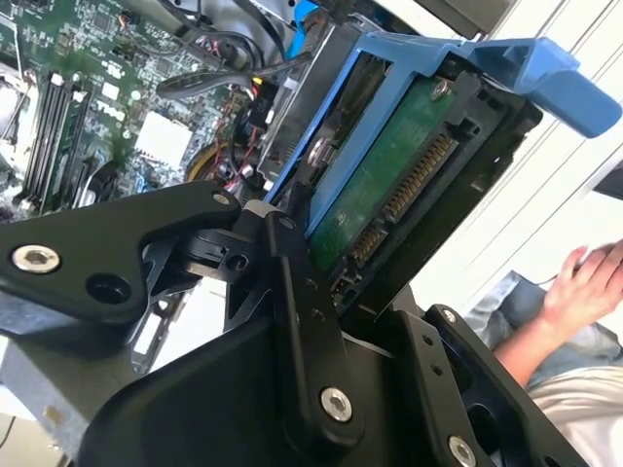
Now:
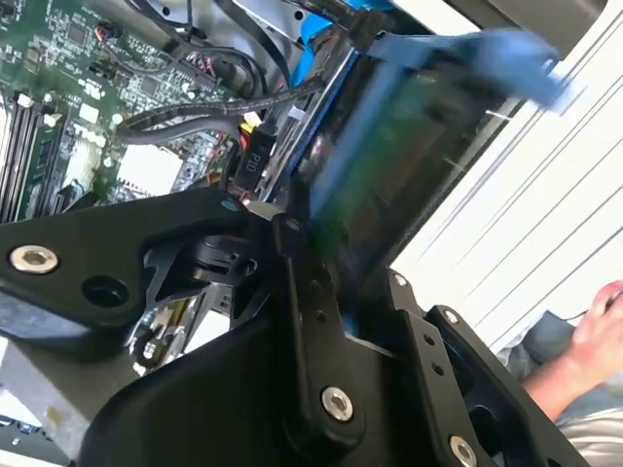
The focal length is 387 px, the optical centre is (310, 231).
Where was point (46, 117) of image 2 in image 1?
[75, 93]
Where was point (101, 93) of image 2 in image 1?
[121, 73]
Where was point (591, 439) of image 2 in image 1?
[564, 395]
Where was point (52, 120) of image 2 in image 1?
[80, 96]
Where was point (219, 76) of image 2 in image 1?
[224, 57]
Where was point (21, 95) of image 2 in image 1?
[55, 75]
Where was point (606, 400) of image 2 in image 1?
[577, 360]
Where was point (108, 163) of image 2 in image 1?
[126, 136]
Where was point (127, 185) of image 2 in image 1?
[143, 154]
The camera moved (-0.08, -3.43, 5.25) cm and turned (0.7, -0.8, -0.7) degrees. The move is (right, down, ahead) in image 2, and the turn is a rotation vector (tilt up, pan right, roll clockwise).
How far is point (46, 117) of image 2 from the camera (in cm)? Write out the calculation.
In image 1: (75, 93)
Lens distortion: small
With the camera's turn undone = (75, 93) rotated by (-0.7, 0.8, 0.7) degrees = (85, 97)
Disparity in x = 85 - 46 = 39 px
Pixels from centre = 85 - 310 = -225 px
Depth = (focal length * move right - pixels from centre * move ahead) / disparity = (387 * (-0.08) - (-225) * 5.25) / 39 = (-30.96 - (-1181.25)) / 39 = 1150.29 / 39 = 29.5 cm
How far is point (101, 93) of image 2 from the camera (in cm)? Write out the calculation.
In image 1: (121, 73)
Lens distortion: small
With the camera's turn undone = (121, 73) rotated by (-0.7, 0.8, 0.7) degrees = (130, 77)
Disparity in x = 130 - 101 = 29 px
Pixels from centre = 130 - 310 = -180 px
Depth = (focal length * move right - pixels from centre * move ahead) / disparity = (387 * (-0.08) - (-180) * 5.25) / 29 = (-30.96 - (-945)) / 29 = 914.04 / 29 = 31.5 cm
